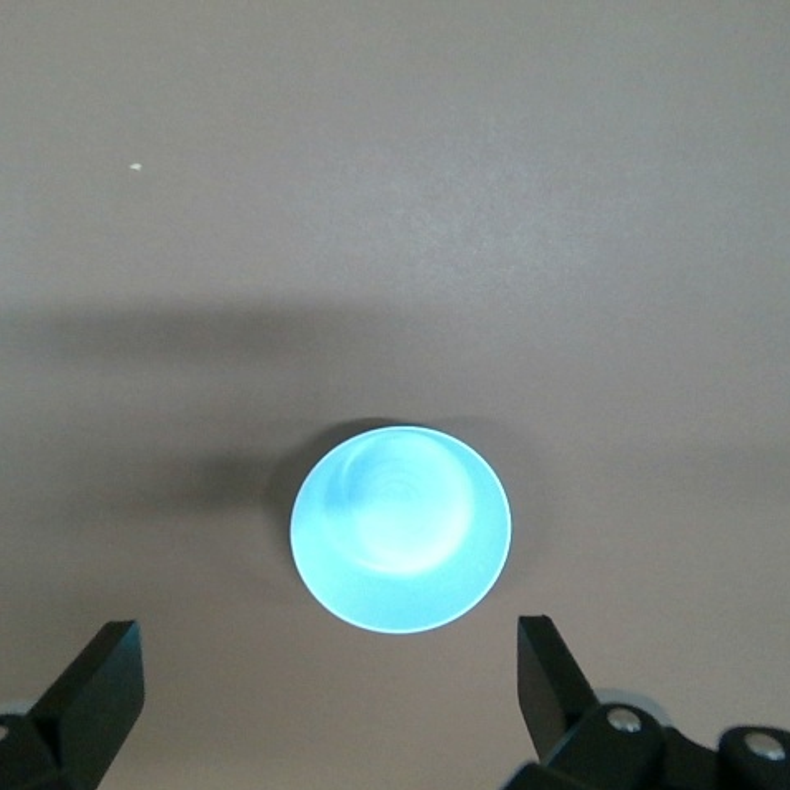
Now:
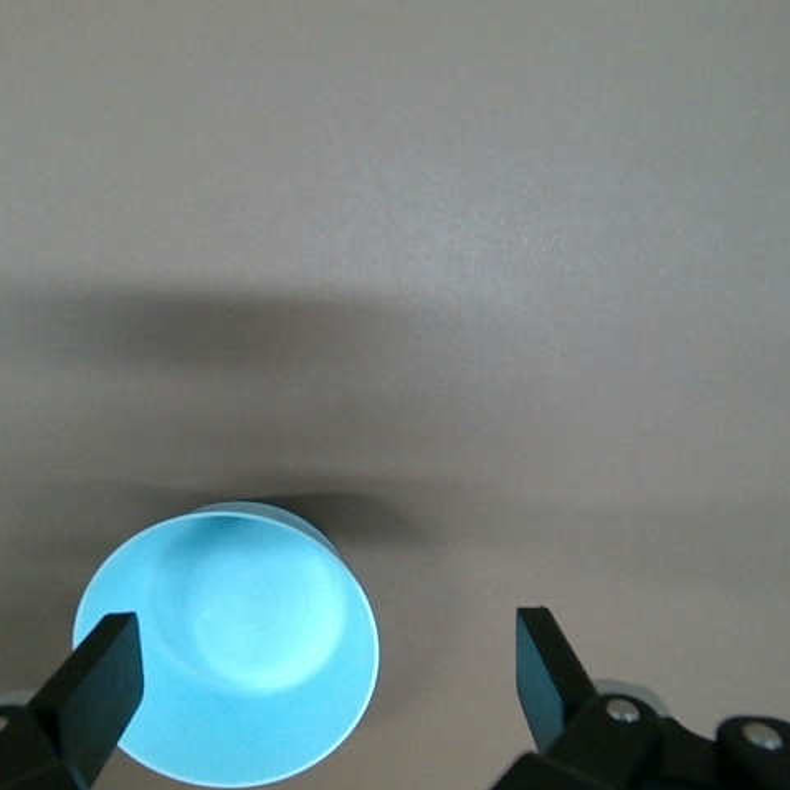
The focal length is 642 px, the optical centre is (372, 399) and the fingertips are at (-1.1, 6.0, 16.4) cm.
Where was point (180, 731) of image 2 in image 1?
[362, 599]
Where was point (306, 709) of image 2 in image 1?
[449, 581]
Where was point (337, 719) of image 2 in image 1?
[477, 582]
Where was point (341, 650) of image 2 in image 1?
[470, 537]
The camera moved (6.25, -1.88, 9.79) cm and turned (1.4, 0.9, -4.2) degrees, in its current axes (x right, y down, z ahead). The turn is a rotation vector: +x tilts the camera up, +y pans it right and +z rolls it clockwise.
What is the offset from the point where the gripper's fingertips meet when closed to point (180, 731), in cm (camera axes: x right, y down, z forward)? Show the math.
Match in image 1: (362, 599)
Lens distortion: small
With the camera's turn undone = (362, 599) rotated by (-1.4, -0.9, 4.2) degrees = (336, 615)
Disparity in x = 336 − 180 = 156 px
Pixels from centre = 336 − 372 = -36 px
Depth = (focal length × move right − pixels from centre × move ahead) / disparity = (642 × 6.25 − (-36) × 9.79) / 156 = (4012.5 − (-352.44)) / 156 = 4364.94 / 156 = 28.0 cm
Right of the camera ≈ -8.4 cm
Down from the camera ≈ 14.7 cm
Offset = (right, down, depth) − fingertips = (-8.4, 14.7, 28.0) − (-1.1, 6.0, 16.4) = (-7.3, 8.7, 11.6) cm
Between the fingers? no
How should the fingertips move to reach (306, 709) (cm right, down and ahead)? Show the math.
Match in image 1: (449, 581)
Lens distortion: small
With the camera's turn undone = (449, 581) rotated by (-1.4, -0.9, 4.2) degrees = (425, 603)
Disparity in x = 425 − 306 = 119 px
Pixels from centre = 425 − 372 = 53 px
Depth = (focal length × move right − pixels from centre × move ahead) / disparity = (642 × 6.25 − 53 × 9.79) / 119 = (4012.5 − 518.87) / 119 = 3493.63 / 119 = 29.4 cm
Right of the camera ≈ -3.0 cm
Down from the camera ≈ 14.3 cm
Offset = (right, down, depth) − fingertips = (-3.0, 14.3, 29.4) − (-1.1, 6.0, 16.4) = (-1.9, 8.3, 13.0) cm
Between the fingers? no
